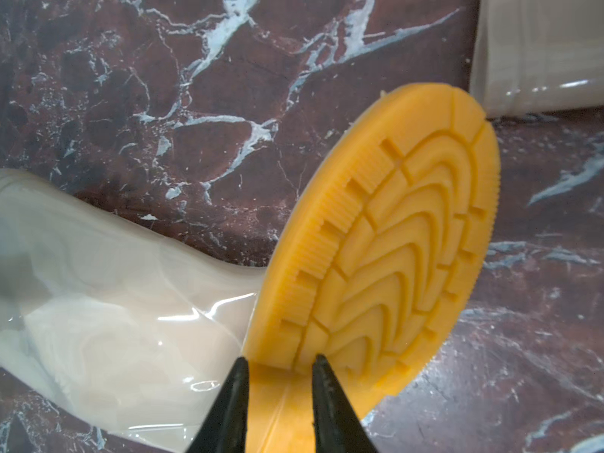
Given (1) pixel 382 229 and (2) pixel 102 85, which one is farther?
(2) pixel 102 85

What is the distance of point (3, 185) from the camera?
0.459 feet

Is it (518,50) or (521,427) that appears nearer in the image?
(518,50)

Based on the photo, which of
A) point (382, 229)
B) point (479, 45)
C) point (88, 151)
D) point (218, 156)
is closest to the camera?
point (382, 229)

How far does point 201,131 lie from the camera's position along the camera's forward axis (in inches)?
6.45

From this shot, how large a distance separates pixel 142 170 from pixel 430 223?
0.608 feet

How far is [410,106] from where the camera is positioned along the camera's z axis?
0.296ft

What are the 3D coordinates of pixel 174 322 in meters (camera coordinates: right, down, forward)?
(-0.075, 0.052, 0.142)

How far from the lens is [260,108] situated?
0.154 meters

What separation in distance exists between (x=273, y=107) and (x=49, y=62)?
0.664ft

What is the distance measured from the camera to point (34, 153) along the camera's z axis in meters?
0.198

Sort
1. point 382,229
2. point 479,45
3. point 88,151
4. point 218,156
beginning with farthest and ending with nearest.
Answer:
point 88,151 > point 218,156 > point 479,45 > point 382,229

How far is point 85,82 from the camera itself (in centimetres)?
18.2

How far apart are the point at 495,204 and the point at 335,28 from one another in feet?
0.383

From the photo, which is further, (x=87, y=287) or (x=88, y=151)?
(x=88, y=151)

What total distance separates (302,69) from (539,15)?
0.336 ft

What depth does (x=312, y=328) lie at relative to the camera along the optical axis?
8.8cm

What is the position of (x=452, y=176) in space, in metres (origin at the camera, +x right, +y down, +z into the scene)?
(0.058, -0.018, 0.105)

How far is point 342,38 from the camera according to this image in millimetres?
142

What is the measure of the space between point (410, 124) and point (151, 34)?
0.187 m

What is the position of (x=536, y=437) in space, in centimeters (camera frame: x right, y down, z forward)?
(11.3, 9.6, 13.6)

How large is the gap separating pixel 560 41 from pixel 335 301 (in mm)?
129

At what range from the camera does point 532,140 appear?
12.9cm
